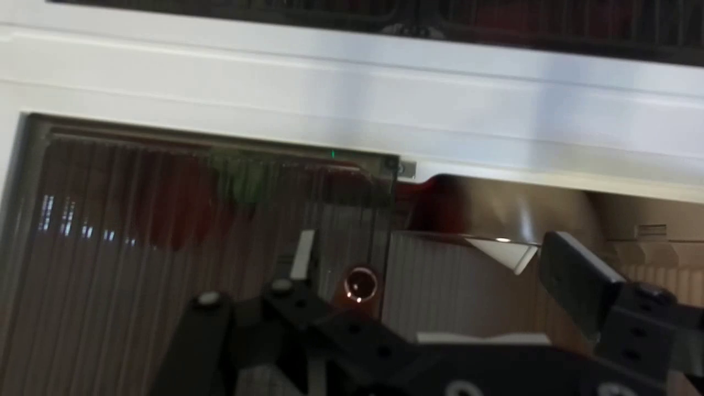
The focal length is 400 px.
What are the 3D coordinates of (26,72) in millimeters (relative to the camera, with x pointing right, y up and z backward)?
(-172, 67, -214)

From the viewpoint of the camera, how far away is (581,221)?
1.008ft

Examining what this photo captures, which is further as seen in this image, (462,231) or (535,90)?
(462,231)

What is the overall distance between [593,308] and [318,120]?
0.141 m

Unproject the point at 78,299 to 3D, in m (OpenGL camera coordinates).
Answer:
(-0.140, -0.052, -0.207)

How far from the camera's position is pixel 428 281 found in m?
0.472

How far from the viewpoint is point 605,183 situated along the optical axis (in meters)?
0.200

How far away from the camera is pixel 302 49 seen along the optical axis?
8.03 inches

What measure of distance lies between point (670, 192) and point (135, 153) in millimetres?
271

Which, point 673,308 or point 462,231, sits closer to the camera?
point 673,308

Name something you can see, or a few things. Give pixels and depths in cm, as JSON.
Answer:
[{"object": "closed panel", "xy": [137, 285], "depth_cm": 20.7}, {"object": "brown handle", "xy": [361, 284], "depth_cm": 19.5}]

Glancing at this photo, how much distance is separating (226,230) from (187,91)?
7.4 cm

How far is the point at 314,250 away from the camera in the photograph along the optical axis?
139mm

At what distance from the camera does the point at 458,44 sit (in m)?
0.201

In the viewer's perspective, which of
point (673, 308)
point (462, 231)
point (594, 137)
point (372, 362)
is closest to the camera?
point (372, 362)

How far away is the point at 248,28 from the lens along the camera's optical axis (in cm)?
20.6

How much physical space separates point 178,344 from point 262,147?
0.133 m

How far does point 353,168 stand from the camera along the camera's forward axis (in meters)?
0.205
